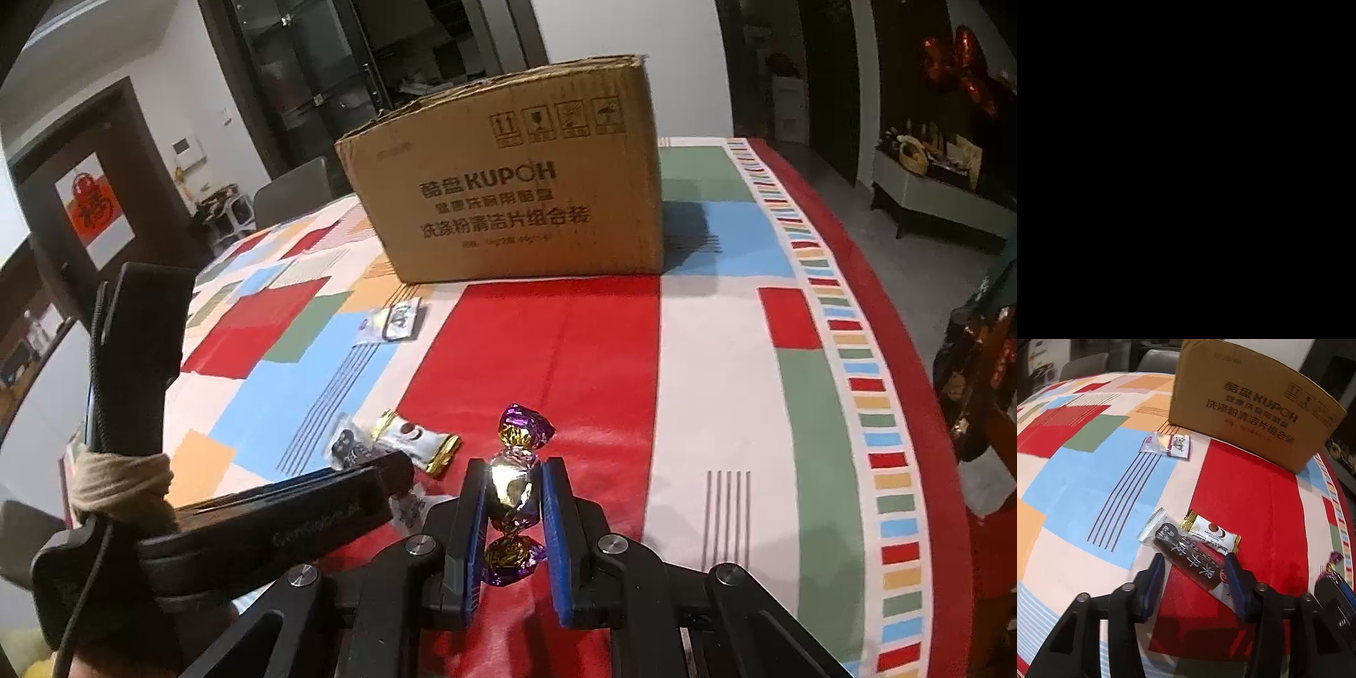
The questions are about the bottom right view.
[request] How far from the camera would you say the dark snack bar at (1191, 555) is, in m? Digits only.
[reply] 0.118
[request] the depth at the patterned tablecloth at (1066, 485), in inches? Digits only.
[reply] 5.8
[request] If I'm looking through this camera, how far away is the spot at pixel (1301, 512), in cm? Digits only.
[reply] 18.6
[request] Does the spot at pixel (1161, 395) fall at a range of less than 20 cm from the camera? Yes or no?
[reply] no
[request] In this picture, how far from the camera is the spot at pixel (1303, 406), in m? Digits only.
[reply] 0.132
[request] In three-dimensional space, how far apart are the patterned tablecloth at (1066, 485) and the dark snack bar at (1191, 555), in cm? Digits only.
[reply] 16.1
